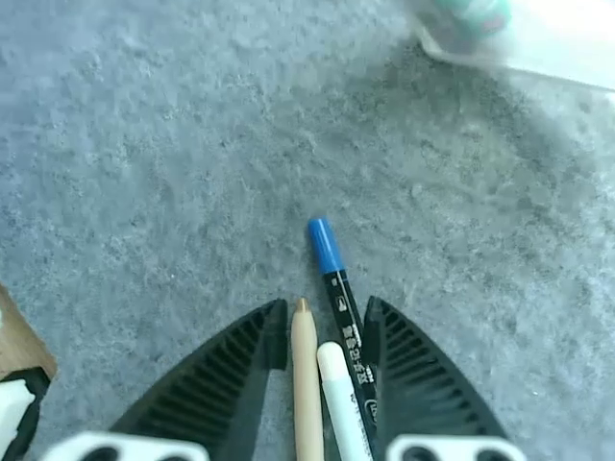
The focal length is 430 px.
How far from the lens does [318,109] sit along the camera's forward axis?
0.210 meters

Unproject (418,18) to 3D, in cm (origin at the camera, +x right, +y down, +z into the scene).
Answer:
(5.0, -10.8, 22.1)

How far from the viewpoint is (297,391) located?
17.8cm

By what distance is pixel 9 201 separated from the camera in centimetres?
19.9

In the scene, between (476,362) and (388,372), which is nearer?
(388,372)

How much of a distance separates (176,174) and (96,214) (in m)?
0.040

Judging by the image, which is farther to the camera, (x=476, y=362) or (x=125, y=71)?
(x=125, y=71)

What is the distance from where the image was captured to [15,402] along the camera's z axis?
0.561ft

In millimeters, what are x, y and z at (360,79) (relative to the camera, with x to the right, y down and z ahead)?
(21, -75, 214)

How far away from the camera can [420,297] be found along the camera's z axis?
192mm

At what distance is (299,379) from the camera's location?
0.178m

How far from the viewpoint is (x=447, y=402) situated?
3.41 inches

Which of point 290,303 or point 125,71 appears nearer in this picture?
point 290,303

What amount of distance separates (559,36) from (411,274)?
5.85 inches

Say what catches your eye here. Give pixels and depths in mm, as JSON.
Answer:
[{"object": "blue-capped pen", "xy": [327, 248], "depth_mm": 188}, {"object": "beige pencil", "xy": [306, 385], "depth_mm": 177}, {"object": "white pen", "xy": [338, 396], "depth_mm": 174}]

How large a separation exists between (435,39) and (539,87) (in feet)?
0.186

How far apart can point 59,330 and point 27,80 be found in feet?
0.406

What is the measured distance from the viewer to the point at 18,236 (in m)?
0.196
